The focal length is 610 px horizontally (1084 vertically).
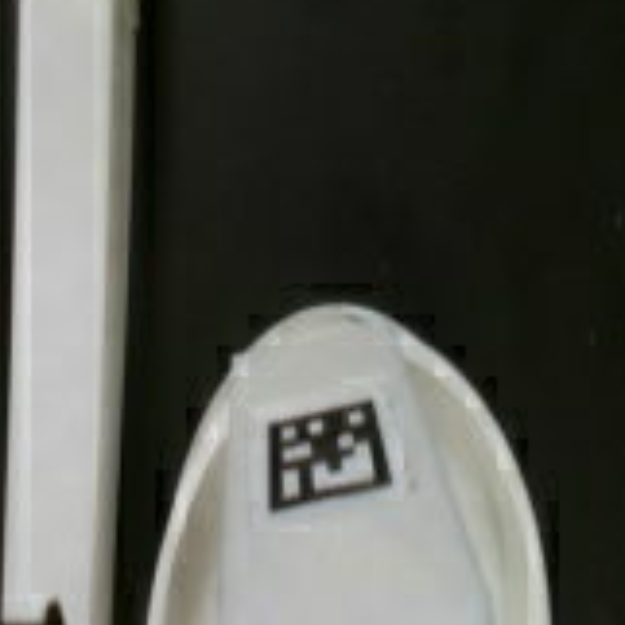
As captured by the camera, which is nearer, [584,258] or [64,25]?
[64,25]

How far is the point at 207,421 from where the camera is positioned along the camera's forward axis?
6.45 inches

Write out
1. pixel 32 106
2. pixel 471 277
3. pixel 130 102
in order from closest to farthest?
pixel 32 106
pixel 130 102
pixel 471 277

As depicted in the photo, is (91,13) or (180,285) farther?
(180,285)

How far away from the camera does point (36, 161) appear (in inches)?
5.29

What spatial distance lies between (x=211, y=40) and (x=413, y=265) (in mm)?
67

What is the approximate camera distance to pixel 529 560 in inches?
6.30

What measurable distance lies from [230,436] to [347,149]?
0.076m

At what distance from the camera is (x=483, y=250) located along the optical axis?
0.595ft

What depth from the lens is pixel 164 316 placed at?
0.170 metres

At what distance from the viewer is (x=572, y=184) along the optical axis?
184 mm

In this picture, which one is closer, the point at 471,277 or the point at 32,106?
the point at 32,106

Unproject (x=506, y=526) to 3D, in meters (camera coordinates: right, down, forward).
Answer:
(0.052, 0.032, 0.166)

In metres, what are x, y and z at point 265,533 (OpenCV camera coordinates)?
(-0.007, 0.019, 0.094)

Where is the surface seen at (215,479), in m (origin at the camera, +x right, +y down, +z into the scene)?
(-0.024, 0.024, 0.153)

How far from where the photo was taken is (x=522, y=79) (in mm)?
180

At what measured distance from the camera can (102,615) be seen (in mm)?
147

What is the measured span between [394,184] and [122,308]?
7.8cm

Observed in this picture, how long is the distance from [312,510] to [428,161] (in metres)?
0.097

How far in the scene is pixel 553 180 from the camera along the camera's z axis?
0.183 metres

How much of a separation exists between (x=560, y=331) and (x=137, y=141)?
0.414 ft

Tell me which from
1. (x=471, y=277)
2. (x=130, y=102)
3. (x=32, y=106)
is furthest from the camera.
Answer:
(x=471, y=277)

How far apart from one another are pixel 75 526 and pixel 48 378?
20 mm
